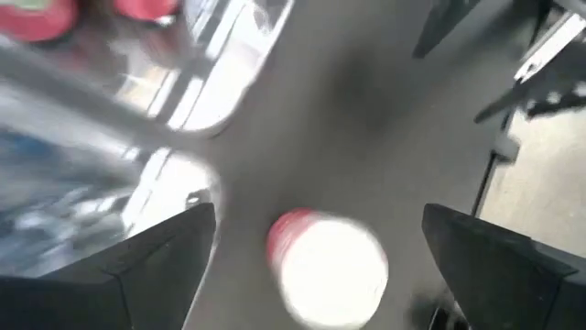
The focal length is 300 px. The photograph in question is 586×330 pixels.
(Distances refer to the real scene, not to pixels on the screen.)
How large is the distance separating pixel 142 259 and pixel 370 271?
0.458 feet

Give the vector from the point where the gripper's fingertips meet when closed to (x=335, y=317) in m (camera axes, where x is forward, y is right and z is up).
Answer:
(0.058, 0.013, -0.065)

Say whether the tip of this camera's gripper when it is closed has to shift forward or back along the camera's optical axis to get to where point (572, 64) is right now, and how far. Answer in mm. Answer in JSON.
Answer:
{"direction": "forward", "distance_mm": 60}

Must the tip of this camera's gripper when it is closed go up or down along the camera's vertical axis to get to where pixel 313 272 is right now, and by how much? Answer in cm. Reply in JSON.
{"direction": "down", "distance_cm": 4.0}

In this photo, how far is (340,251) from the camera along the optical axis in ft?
0.561

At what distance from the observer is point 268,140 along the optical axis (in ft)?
0.944

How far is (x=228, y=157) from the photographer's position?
279 mm

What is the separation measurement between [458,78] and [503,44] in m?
0.080

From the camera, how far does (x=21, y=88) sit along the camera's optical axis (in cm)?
24.7

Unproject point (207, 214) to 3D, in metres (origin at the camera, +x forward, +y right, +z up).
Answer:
(0.100, -0.030, -0.015)

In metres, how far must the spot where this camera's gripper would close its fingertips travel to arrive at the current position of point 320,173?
0.188

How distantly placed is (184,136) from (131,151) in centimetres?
4.7

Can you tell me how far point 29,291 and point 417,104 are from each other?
13.47 inches

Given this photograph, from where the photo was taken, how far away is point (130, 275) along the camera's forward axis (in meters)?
0.060

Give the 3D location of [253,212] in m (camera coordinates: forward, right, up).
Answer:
(0.281, -0.040, -0.041)

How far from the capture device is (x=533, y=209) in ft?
4.412

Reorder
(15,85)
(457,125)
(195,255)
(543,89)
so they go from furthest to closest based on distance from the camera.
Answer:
1. (457,125)
2. (15,85)
3. (543,89)
4. (195,255)

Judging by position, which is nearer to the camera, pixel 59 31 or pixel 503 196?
pixel 59 31

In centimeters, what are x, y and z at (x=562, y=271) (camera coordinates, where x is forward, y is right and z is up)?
(6.0, 5.5, -2.1)

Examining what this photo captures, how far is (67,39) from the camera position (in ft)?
0.840

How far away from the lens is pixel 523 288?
6.7cm

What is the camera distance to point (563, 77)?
0.576ft

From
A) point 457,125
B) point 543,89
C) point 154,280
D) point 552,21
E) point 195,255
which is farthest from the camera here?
point 552,21

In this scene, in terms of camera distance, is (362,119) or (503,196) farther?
(503,196)

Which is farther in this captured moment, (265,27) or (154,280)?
(265,27)

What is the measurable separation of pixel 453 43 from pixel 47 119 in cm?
41.6

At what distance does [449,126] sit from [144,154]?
316mm
